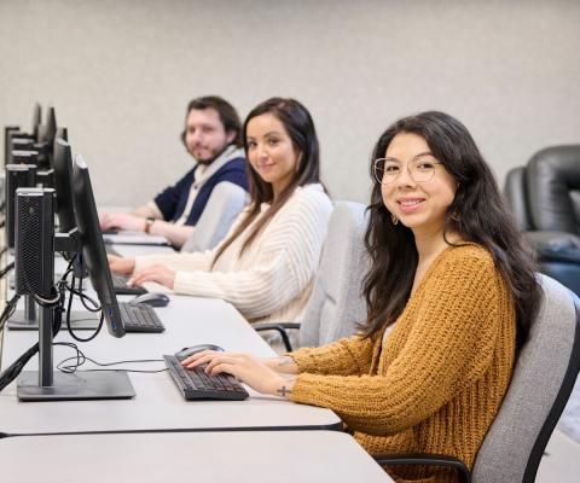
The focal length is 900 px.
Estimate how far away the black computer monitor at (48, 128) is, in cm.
346.9
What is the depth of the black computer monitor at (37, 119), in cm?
440.4
